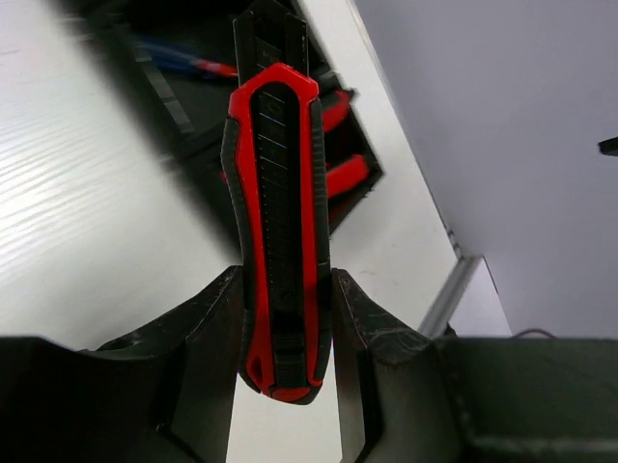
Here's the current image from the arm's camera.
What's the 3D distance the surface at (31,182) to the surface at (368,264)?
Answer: Around 14.7 inches.
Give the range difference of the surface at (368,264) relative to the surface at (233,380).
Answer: The surface at (368,264) sits 14.9 inches further back.
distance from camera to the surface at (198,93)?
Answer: Its depth is about 14.0 inches.
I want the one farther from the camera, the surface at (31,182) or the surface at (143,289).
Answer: The surface at (143,289) is farther.
